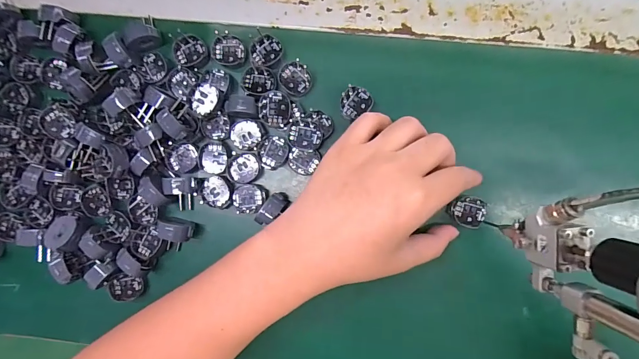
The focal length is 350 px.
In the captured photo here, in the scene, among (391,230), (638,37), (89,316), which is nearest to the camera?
(391,230)

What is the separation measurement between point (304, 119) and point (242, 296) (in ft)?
0.470

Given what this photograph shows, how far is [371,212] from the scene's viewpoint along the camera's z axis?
8.61 inches

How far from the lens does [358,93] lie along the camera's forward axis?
288 millimetres

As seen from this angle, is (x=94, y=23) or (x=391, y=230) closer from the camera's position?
(x=391, y=230)

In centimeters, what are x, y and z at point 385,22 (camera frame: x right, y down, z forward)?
(5.6, -13.3, 29.4)

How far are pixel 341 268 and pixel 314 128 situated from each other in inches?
4.47

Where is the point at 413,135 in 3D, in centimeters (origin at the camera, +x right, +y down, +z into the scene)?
(6.7, -3.1, 24.5)

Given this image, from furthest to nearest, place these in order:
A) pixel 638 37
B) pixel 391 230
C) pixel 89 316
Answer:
pixel 89 316, pixel 638 37, pixel 391 230

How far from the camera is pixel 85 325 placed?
1.088 feet

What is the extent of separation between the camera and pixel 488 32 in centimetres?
28.6

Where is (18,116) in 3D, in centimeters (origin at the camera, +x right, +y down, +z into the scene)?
(-25.8, -5.4, 30.3)

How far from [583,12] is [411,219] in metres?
0.233

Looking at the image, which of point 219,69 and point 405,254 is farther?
point 219,69

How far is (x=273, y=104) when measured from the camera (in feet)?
0.923

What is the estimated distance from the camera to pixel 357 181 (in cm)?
23.2

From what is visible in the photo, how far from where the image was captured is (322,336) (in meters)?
0.317

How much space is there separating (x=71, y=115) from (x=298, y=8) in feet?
0.696

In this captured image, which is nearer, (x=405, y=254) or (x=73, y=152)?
(x=405, y=254)

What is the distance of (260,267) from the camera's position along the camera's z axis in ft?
0.759

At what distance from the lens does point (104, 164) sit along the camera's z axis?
0.292 m

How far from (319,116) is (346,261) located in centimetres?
12.5

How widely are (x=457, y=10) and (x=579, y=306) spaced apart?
0.235 meters
